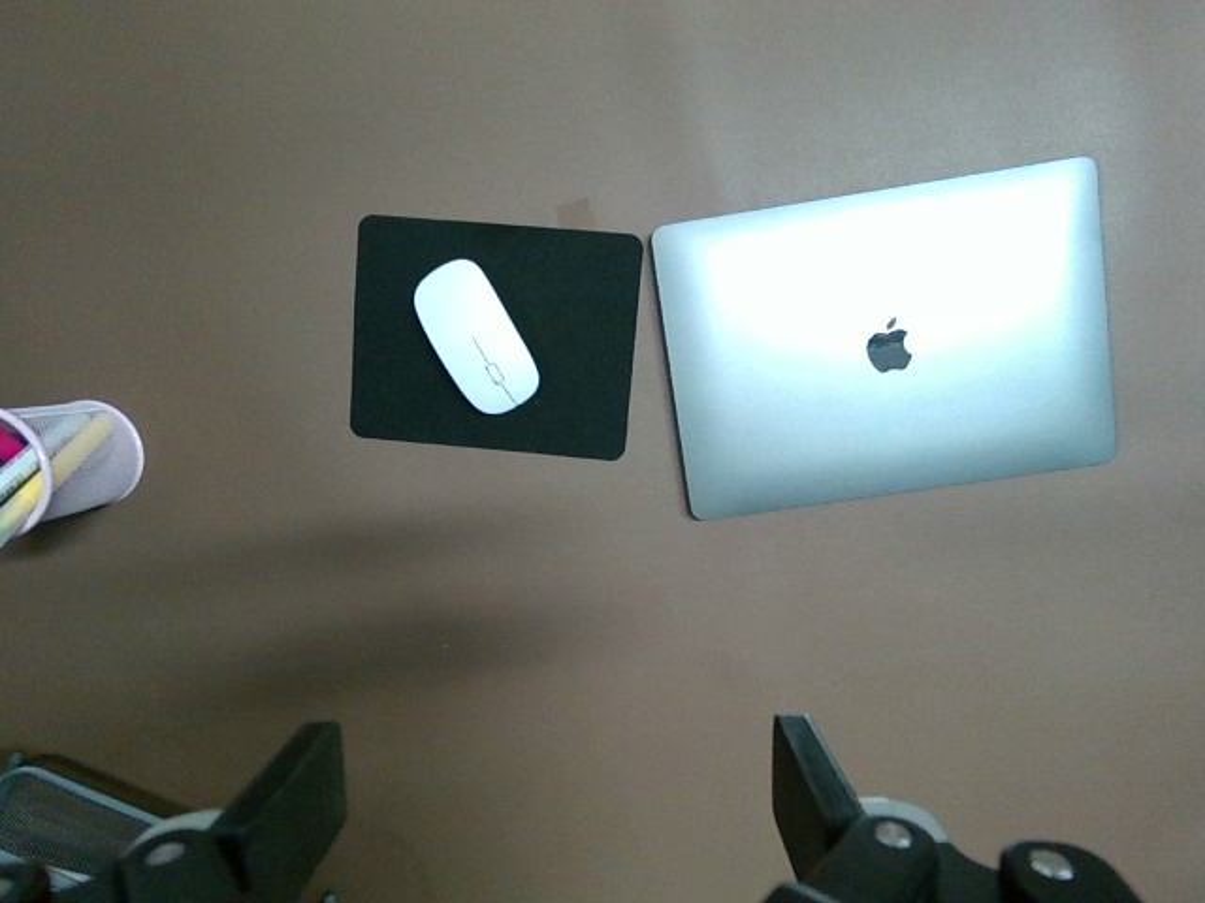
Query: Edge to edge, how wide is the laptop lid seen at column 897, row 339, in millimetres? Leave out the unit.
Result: 209
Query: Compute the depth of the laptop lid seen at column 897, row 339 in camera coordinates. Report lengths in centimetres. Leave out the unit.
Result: 50.8
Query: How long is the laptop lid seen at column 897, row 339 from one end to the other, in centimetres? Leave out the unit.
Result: 30.0
